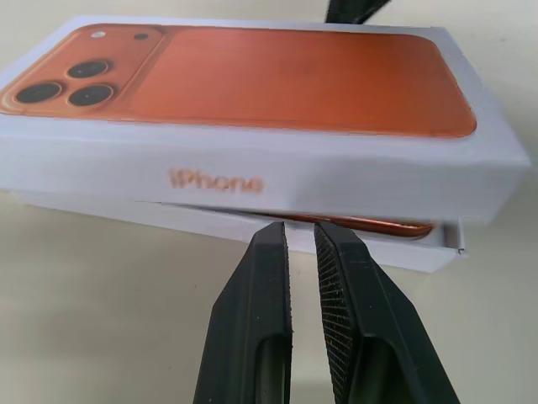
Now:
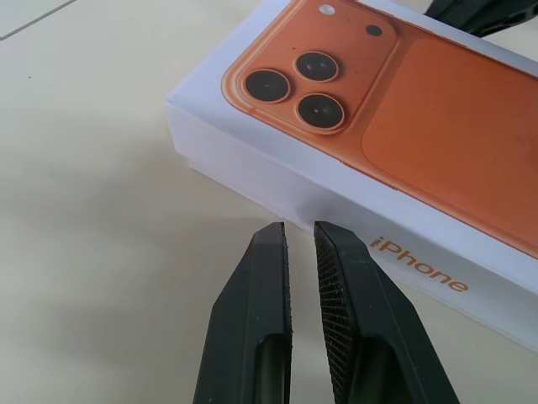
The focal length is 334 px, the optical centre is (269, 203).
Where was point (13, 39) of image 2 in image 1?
out of view
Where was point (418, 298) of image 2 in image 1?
hidden
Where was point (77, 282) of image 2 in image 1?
out of view
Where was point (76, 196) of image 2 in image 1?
out of view
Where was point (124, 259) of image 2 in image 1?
out of view
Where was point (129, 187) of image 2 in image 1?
out of view
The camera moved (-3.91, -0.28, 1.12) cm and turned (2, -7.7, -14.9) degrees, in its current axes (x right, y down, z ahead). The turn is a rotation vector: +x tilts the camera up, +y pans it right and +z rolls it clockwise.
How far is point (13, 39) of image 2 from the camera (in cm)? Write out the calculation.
Same point in image 1: out of view, so can't triangulate
Depth: about 16.4 cm
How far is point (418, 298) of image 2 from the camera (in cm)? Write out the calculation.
Same point in image 1: hidden, so can't triangulate
Depth: about 11.9 cm
